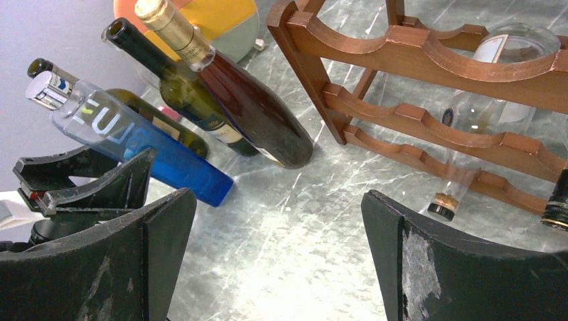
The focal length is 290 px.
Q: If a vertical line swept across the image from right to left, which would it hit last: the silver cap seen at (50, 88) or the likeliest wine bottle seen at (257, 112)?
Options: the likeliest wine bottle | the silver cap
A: the silver cap
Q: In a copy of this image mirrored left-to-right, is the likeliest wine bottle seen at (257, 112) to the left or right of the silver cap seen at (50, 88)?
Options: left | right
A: left
